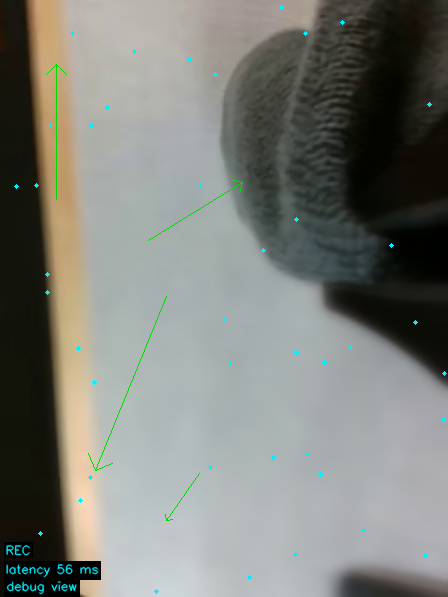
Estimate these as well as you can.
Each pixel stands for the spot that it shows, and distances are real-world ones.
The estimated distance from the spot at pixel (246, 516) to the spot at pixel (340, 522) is 0.098 metres.
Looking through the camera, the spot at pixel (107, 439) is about 0.621 metres away.
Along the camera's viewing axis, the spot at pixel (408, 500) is 0.523 metres out.
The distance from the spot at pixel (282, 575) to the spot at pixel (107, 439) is 0.237 metres.
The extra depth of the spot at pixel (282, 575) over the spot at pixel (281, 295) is 0.133 metres.
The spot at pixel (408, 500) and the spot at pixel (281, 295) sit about 0.226 metres from each other.
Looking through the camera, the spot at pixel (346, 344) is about 0.481 metres away.
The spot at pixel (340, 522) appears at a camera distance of 0.560 metres.
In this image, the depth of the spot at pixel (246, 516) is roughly 0.598 metres.
